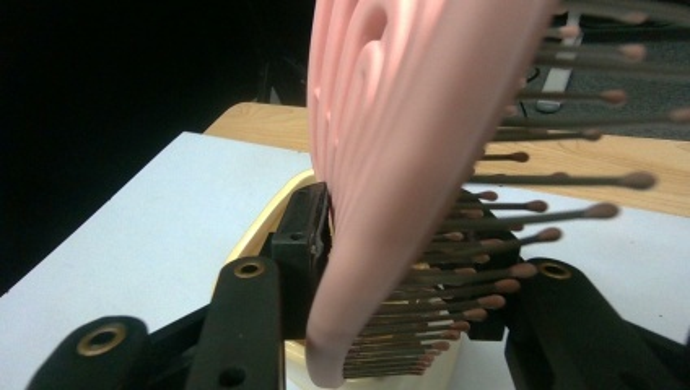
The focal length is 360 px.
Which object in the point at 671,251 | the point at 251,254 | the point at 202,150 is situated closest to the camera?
the point at 251,254

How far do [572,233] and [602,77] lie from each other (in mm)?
1358

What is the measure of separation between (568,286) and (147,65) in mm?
1111

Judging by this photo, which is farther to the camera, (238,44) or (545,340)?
(238,44)

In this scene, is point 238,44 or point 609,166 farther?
point 238,44

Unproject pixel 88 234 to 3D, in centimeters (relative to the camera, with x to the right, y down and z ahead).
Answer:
(-27.3, 4.3, 37.4)

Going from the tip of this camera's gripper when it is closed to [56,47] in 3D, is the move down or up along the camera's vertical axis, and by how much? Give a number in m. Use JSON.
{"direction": "up", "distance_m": 0.332}

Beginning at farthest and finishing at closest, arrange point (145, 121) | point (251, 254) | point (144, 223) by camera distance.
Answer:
point (145, 121) → point (144, 223) → point (251, 254)

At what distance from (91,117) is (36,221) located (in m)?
0.276

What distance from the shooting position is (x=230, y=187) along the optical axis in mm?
363

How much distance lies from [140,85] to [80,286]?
786 mm

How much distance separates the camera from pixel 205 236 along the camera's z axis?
32.2 centimetres

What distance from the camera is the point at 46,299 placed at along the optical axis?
1.062ft

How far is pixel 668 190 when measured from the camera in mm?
255

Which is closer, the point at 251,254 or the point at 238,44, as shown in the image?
the point at 251,254

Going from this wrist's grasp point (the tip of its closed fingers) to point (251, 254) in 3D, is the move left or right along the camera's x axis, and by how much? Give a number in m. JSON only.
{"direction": "left", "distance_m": 0.048}

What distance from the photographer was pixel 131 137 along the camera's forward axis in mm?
950

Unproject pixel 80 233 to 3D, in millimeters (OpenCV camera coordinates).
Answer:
(-285, 42, 380)

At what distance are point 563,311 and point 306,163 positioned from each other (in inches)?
12.15

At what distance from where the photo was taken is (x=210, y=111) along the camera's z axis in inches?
44.82

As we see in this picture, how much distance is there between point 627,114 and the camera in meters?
1.107

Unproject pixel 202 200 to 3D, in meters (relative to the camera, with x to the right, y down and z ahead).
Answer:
(-0.144, 0.006, 0.359)

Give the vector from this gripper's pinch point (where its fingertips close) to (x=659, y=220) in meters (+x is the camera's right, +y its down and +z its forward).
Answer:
(0.191, 0.010, 0.110)

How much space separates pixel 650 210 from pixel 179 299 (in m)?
0.342

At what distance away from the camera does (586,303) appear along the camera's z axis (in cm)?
6.3

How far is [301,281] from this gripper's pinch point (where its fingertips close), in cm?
4.3

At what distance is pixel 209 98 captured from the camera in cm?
112.6
